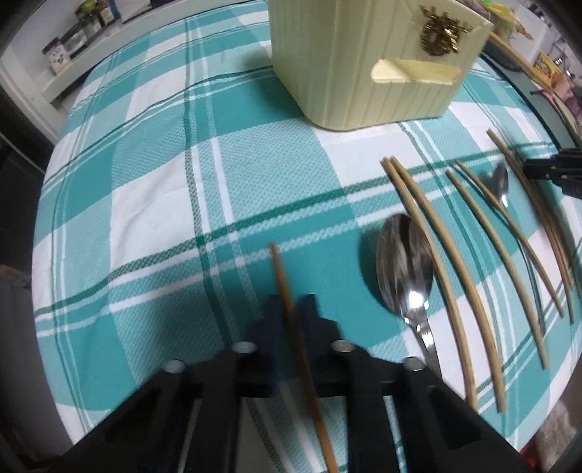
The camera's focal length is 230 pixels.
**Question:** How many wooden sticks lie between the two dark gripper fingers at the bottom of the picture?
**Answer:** There is one wooden stick between the gripper fingers.

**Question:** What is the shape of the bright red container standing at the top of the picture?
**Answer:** The container is cream, not red; it is box-like.

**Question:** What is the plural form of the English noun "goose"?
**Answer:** The plural form of "goose" is "geese".

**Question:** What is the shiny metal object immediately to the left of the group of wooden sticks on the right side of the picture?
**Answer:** The object is a metal spoon.

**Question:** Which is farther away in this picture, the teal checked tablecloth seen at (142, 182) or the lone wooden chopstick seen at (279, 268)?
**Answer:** the teal checked tablecloth

